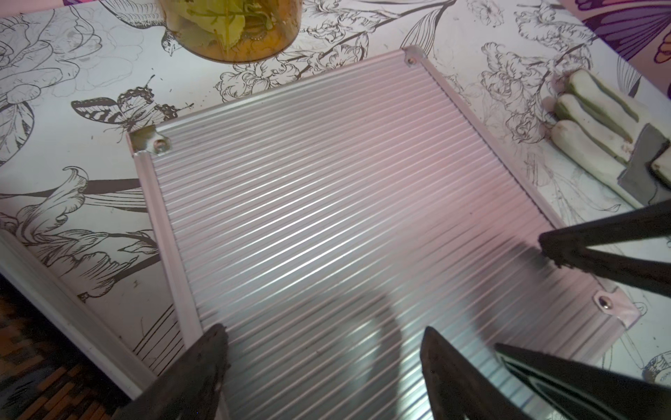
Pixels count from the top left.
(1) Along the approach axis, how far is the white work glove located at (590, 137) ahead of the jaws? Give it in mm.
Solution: 189 mm
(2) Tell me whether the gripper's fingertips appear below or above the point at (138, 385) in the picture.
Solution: above
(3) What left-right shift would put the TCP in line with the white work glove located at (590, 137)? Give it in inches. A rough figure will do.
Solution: 11 in right
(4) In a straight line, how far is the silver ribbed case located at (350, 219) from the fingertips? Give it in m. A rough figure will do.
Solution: 0.06 m
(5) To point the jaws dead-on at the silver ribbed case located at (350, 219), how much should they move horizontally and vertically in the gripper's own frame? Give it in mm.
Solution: 14 mm right, 24 mm up
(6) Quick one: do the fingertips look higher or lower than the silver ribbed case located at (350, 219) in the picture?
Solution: lower
